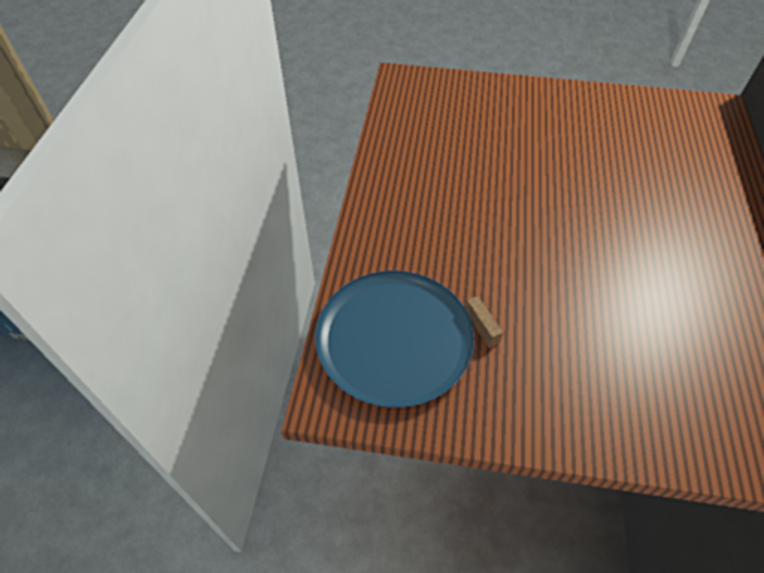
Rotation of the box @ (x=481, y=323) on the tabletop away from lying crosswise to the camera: 65°
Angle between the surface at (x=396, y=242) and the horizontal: 0°
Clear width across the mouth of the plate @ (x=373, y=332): 237 mm
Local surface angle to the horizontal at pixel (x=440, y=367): 0°
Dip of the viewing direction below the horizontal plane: 54°
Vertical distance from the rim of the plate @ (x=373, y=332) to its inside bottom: 15 mm
